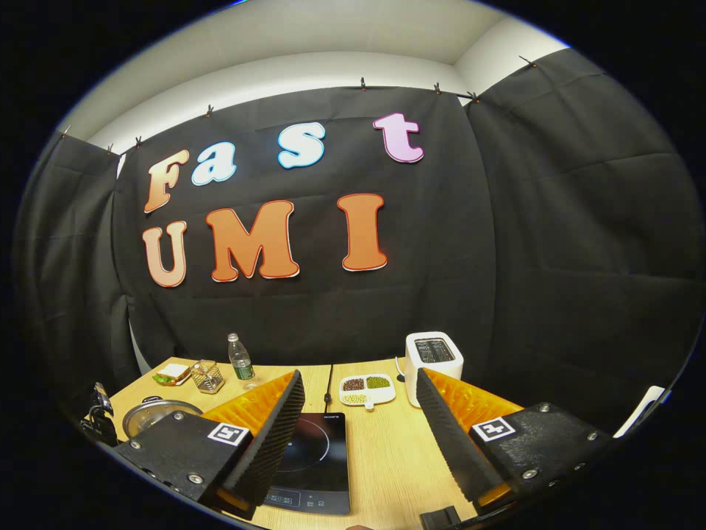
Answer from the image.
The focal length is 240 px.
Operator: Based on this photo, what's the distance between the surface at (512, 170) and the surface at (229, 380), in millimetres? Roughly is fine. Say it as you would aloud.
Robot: One thousand four hundred seventy-seven millimetres
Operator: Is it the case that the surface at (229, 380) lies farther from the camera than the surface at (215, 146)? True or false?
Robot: False
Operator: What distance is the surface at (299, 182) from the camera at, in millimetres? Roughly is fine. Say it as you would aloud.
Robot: Eight hundred fifty-six millimetres
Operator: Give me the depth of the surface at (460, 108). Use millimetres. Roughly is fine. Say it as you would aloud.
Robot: Eight hundred fifty-eight millimetres
